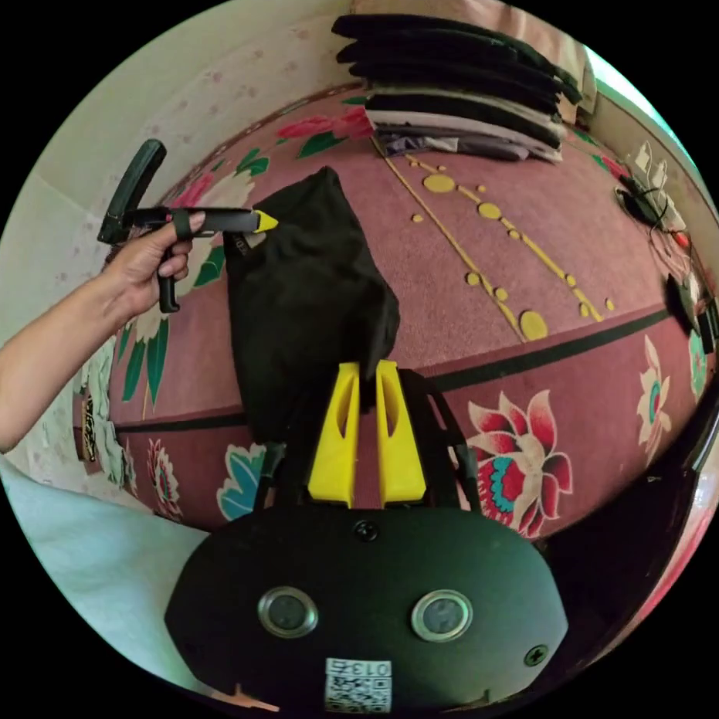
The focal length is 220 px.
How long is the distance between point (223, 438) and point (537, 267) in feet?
1.764

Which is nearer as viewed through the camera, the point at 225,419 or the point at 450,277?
the point at 450,277

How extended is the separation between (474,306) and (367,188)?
31.3 centimetres

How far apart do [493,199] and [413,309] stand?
0.852 feet

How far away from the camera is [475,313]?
237 mm

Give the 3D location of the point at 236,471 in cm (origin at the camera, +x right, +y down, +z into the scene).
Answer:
(-19.3, 17.3, 27.8)

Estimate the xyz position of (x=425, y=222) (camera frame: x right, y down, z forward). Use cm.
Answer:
(10.0, -21.1, 28.6)

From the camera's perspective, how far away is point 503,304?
229 millimetres

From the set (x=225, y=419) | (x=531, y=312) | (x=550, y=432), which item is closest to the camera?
(x=550, y=432)

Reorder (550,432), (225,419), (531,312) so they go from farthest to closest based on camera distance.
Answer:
(225,419)
(531,312)
(550,432)

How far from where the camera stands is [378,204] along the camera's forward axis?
322 mm

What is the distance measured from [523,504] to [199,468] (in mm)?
506

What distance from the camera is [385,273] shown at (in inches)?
11.07

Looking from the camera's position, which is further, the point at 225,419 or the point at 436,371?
the point at 225,419

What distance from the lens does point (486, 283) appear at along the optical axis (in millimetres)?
240

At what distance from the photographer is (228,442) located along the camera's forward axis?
0.291 metres

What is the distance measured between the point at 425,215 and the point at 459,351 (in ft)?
0.737

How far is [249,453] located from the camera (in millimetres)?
277

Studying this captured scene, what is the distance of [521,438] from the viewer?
19.4 centimetres

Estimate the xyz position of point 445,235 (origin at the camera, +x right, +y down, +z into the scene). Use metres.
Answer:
(0.124, -0.182, 0.272)

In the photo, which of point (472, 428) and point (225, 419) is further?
point (225, 419)

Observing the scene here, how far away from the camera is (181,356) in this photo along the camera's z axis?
0.373m

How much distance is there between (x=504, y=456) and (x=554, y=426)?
74 millimetres
